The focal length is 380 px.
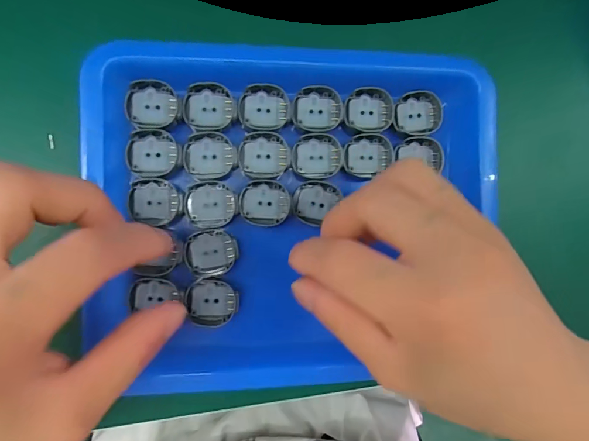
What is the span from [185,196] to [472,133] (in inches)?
6.50

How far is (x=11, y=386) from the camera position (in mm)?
115

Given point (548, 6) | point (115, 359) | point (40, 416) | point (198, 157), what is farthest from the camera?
point (548, 6)

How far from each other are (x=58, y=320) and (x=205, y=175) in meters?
0.107

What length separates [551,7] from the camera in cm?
29.9

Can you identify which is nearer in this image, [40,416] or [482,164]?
[40,416]

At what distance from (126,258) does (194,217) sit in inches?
2.68

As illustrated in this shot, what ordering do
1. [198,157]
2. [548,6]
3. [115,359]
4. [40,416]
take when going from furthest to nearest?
[548,6] > [198,157] > [115,359] > [40,416]

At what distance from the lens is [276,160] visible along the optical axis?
0.700 feet

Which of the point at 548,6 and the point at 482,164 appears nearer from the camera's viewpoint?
the point at 482,164

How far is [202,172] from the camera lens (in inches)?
8.19

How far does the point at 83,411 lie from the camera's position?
135 millimetres

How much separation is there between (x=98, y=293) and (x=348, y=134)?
0.521 feet

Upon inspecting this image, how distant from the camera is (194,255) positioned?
0.207 m

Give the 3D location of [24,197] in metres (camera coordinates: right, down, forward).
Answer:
(-0.091, -0.008, 0.128)

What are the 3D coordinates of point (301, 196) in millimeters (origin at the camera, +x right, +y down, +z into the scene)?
(4, -13, 214)

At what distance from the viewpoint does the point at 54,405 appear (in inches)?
4.99

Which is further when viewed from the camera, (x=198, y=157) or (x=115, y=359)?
(x=198, y=157)

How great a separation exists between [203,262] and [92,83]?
0.105 m

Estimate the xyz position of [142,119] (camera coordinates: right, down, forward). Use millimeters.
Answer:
(-81, -54, 202)

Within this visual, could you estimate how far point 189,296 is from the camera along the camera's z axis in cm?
20.7

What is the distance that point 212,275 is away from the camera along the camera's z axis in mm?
209

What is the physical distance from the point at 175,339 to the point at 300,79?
0.155 meters
